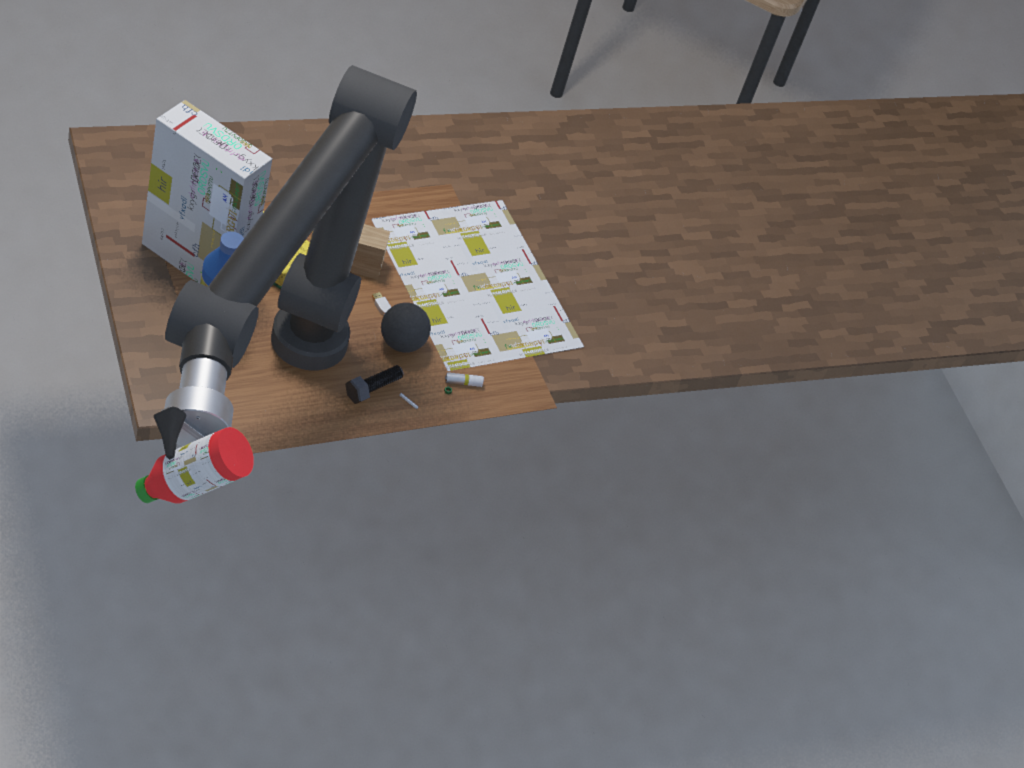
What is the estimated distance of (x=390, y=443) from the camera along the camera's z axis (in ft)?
11.57

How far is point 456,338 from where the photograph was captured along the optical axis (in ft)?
9.10

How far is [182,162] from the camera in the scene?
8.571 feet

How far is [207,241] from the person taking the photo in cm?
267.4

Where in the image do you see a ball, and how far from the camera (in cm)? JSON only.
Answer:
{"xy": [405, 327], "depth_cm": 268.7}

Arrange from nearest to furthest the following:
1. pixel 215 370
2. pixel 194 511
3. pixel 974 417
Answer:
pixel 215 370, pixel 194 511, pixel 974 417

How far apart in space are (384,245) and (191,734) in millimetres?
840

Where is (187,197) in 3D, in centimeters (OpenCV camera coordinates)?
(-42.8, -24.6, 264.7)

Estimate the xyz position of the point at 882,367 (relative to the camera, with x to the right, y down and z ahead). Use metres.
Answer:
(0.543, -0.024, 2.942)

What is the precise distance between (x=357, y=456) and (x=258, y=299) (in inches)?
43.87

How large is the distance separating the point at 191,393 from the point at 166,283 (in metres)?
0.48

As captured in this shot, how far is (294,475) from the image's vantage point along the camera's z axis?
3.43 meters

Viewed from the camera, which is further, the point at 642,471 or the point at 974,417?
the point at 974,417

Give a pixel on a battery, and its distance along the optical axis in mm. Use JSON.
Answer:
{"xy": [464, 379], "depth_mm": 2711}

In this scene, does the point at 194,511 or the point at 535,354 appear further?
the point at 194,511

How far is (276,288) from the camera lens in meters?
2.76

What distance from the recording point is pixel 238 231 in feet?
8.64

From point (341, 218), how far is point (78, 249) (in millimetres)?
1264

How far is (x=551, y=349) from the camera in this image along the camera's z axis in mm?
2801
